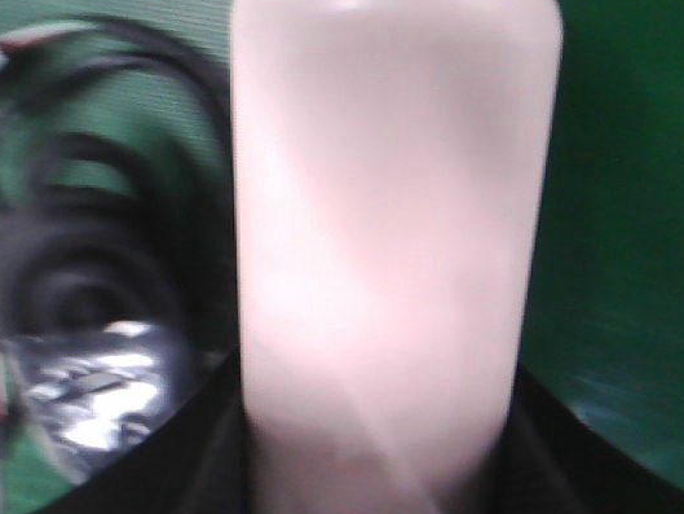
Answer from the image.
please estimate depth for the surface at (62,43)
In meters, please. The camera is 0.132 m from the surface at (62,43).
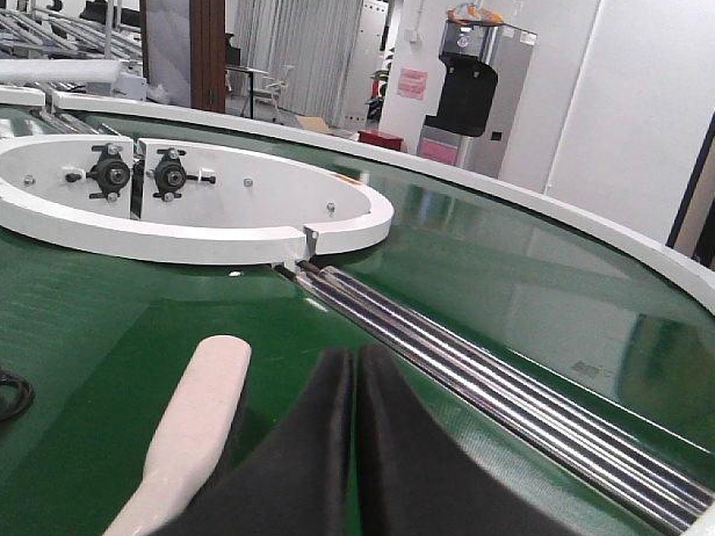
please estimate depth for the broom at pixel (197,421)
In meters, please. The camera is 0.316 m from the broom at pixel (197,421).
